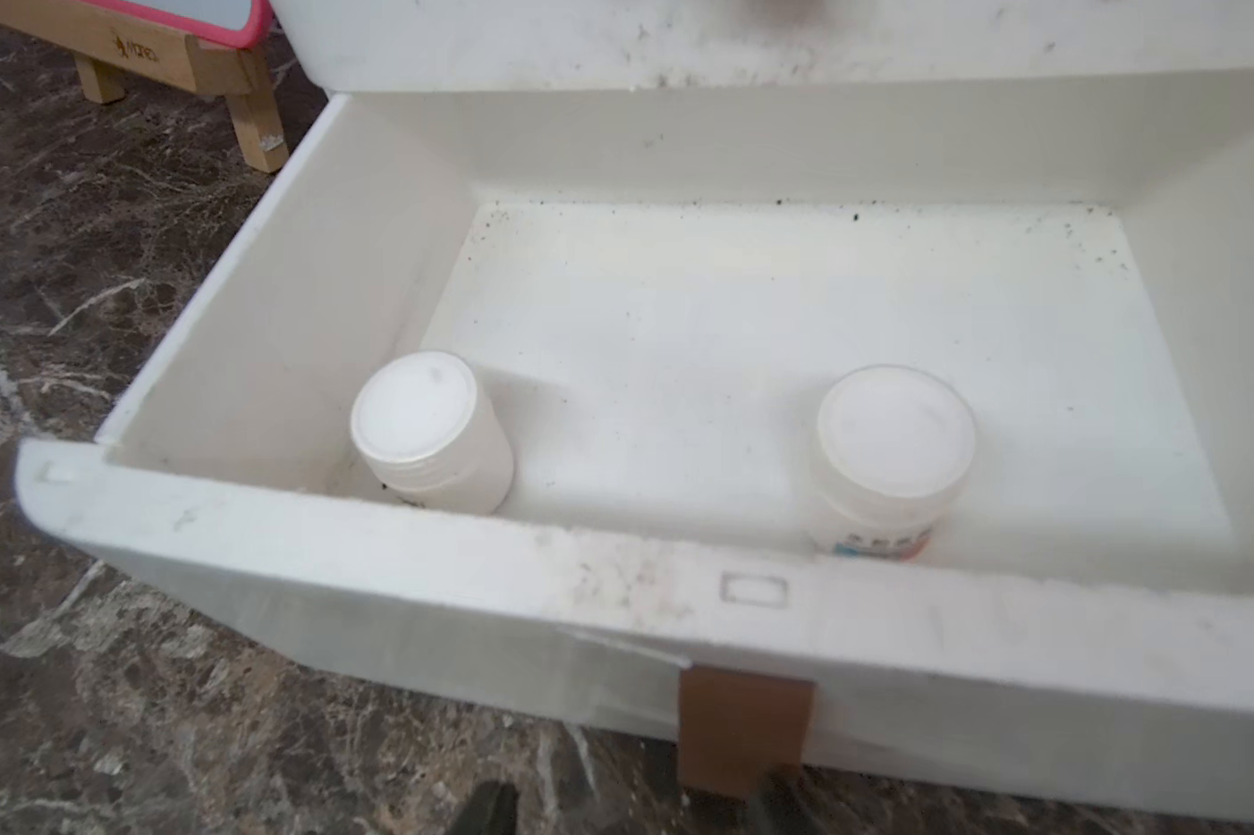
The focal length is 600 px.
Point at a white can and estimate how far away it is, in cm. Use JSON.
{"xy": [427, 434], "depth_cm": 14.3}
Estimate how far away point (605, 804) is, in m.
0.14
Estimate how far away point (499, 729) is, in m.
0.15
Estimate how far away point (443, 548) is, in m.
0.09
